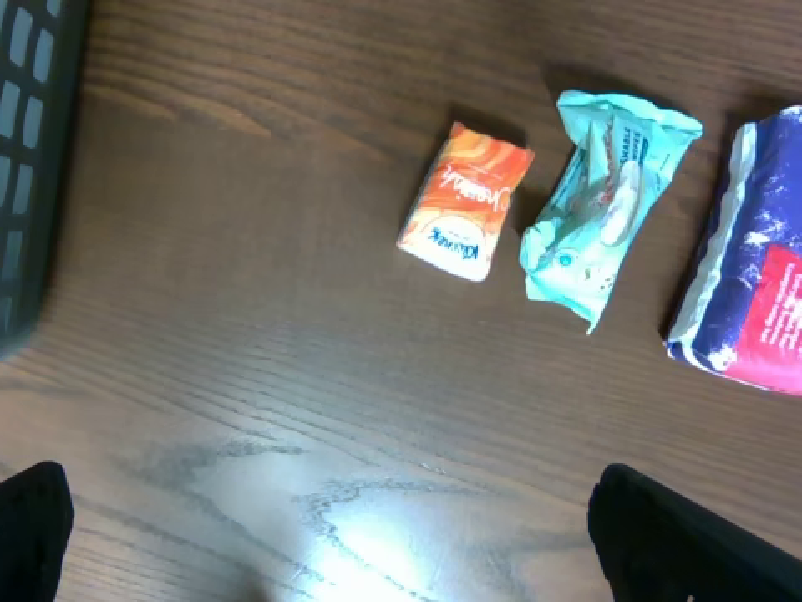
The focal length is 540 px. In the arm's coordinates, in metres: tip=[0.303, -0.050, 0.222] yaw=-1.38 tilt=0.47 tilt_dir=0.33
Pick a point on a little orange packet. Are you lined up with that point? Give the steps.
Little orange packet: pixel (455, 219)
Where the gripper would land: (353, 361)
Offset right in the image ≈ 0.053 m
Offset up in the image ≈ 0.079 m
Image right, in the arm's axes = (cos(yaw), sin(yaw)) = (cos(-1.38), sin(-1.38)) = (0.190, -0.982)
Image up, in the arm's axes = (-sin(yaw), cos(yaw)) = (0.982, 0.190)
Move = offset right * image right + offset up * image up = 0.053 * (0.190, -0.982) + 0.079 * (0.982, 0.190) = (0.088, -0.037) m
New position = tip + move = (0.303, -0.050) + (0.088, -0.037) = (0.391, -0.087) m
Distance to move = sqrt(0.088^2 + (-0.037)^2) = 0.095 m
Lined up (within 0.02 m)? 0.095 >= 0.02, so no
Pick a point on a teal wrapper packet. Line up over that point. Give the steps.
Teal wrapper packet: pixel (634, 136)
Where the gripper would land: (353, 361)
Offset right in the image ≈ 0.141 m
Offset up in the image ≈ 0.119 m
Image right, in the arm's axes = (cos(yaw), sin(yaw)) = (cos(-1.38), sin(-1.38)) = (0.190, -0.982)
Image up, in the arm's axes = (-sin(yaw), cos(yaw)) = (0.982, 0.190)
Move = offset right * image right + offset up * image up = 0.141 * (0.190, -0.982) + 0.119 * (0.982, 0.190) = (0.144, -0.116) m
New position = tip + move = (0.303, -0.050) + (0.144, -0.116) = (0.447, -0.166) m
Distance to move = sqrt(0.144^2 + (-0.116)^2) = 0.185 m
Already lined up (within 0.02 m)? 0.185 >= 0.02, so no
